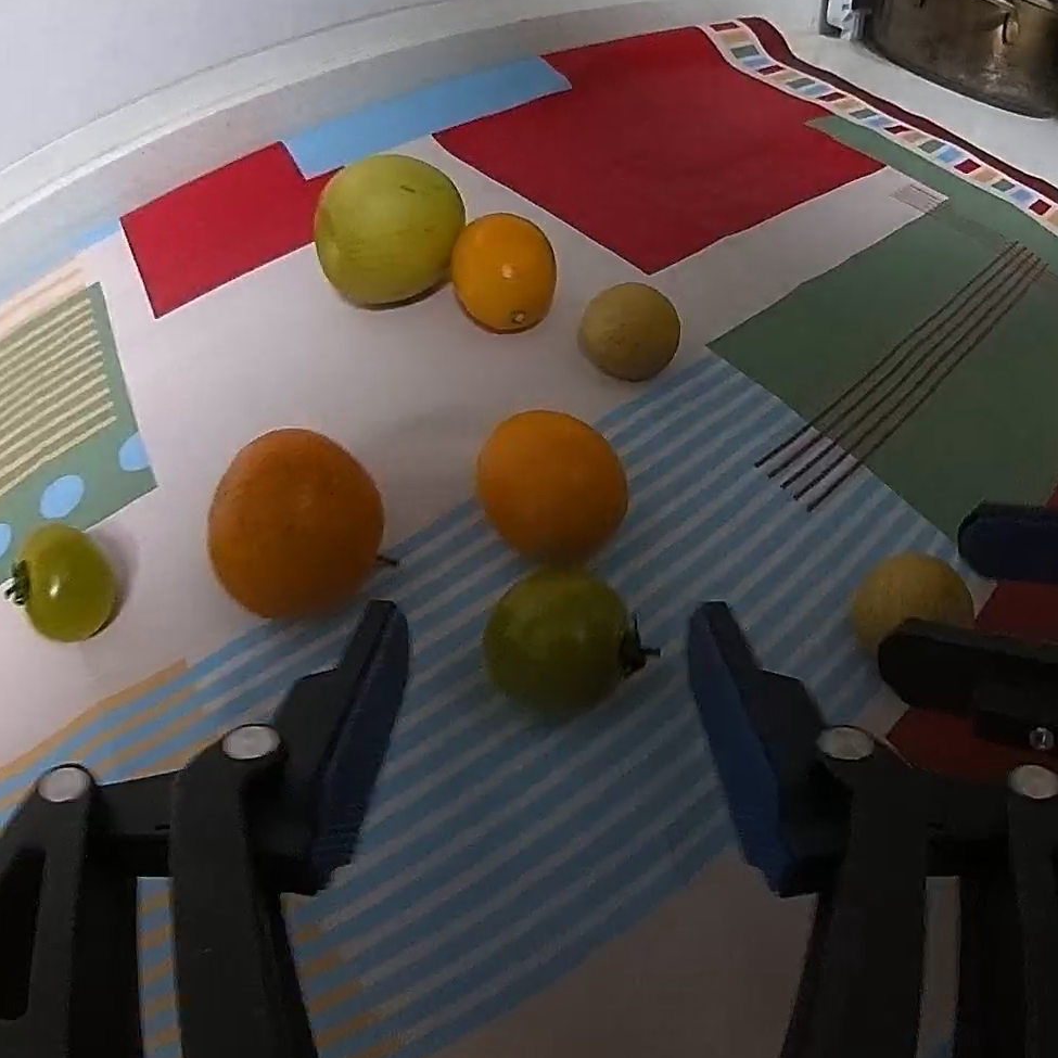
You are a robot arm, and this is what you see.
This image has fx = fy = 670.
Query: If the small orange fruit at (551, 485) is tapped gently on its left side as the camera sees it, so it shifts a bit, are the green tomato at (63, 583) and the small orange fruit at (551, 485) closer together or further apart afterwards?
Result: Further apart.
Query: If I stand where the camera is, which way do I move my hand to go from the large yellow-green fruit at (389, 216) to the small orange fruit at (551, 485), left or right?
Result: Right.
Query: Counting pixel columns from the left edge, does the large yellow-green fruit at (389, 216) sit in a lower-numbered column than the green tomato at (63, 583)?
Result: No.
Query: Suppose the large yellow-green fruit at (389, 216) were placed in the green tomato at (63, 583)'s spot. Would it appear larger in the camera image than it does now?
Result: Yes.
